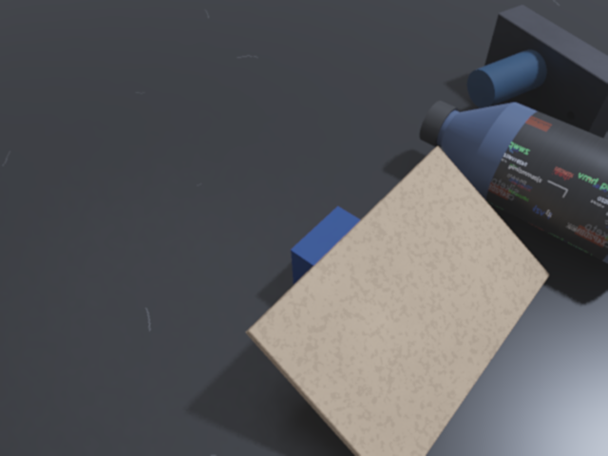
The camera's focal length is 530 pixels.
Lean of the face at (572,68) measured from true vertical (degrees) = 0
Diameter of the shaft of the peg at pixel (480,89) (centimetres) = 2.9
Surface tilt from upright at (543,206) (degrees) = 8
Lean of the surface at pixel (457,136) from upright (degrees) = 29
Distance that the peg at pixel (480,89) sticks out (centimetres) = 5.0
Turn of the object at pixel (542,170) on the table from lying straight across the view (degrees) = 40
